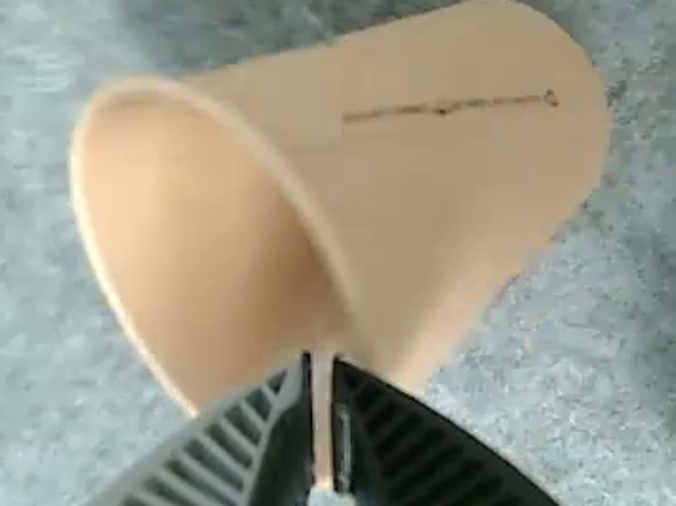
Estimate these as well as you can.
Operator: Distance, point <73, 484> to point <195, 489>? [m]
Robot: Close to 0.18m.
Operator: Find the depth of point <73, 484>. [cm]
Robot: The camera is 26cm from point <73, 484>.
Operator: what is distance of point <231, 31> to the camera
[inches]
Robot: Point <231, 31> sits about 8in away.
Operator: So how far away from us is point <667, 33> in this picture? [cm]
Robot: The camera is 19cm from point <667, 33>.
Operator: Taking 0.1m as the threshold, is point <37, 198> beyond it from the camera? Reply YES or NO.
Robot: YES.
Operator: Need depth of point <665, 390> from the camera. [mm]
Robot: 219mm or so.
